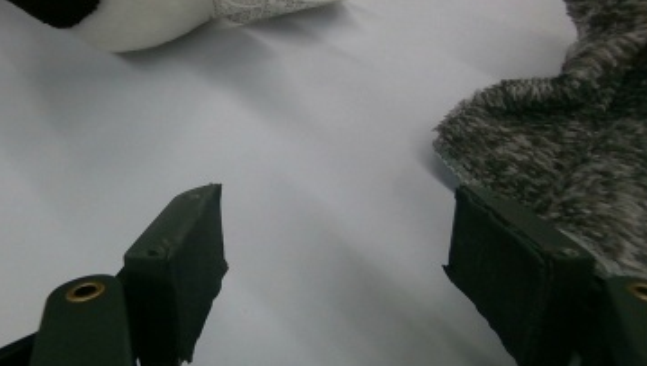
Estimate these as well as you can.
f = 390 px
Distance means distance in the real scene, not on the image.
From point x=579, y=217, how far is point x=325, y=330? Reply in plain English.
Somewhere around 8.3 centimeters.
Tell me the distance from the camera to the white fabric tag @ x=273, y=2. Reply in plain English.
That's 21.5 centimeters.
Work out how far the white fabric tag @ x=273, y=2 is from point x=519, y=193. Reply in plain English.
Best guess: 15.9 centimeters.
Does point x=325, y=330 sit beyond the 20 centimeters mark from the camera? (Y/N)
N
